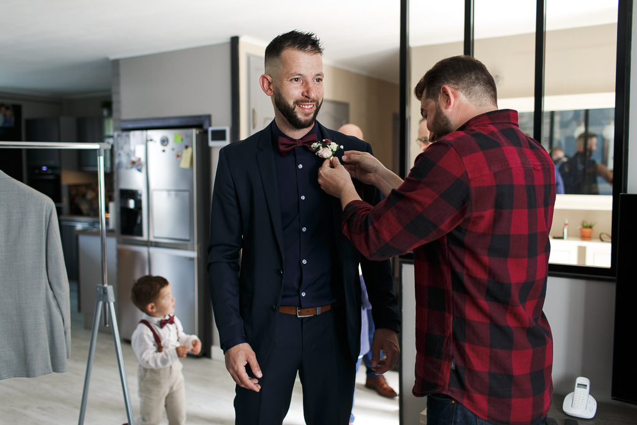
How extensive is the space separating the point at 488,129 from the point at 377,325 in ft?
2.25

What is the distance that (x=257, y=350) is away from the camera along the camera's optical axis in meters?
1.35

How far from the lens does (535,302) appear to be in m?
1.14

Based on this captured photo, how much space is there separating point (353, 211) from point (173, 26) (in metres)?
2.99

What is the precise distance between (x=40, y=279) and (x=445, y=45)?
3782mm

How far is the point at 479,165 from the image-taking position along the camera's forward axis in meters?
1.04

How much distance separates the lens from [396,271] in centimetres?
570

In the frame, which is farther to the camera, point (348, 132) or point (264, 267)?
point (348, 132)

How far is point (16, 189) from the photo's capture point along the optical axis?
194 centimetres

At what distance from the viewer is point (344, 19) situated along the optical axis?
11.4ft

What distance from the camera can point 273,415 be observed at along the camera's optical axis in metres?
1.37

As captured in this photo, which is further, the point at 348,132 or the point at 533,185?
the point at 348,132

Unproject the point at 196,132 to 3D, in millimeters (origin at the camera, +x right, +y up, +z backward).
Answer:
(-1005, 660, -3926)

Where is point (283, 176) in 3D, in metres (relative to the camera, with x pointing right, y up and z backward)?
(-0.10, 0.11, -1.44)

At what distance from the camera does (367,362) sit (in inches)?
137

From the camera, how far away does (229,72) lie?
12.8 feet

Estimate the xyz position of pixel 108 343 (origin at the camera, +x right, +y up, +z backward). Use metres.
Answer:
(-1.93, -1.20, -4.38)

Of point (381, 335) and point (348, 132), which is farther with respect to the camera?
point (348, 132)

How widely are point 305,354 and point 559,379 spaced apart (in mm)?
1240

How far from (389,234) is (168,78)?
375cm

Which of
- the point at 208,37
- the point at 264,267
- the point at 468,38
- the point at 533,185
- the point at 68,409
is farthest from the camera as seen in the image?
the point at 208,37

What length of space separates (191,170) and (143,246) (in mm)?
876

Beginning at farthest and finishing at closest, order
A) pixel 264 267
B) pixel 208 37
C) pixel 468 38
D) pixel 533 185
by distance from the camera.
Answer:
pixel 208 37 → pixel 468 38 → pixel 264 267 → pixel 533 185
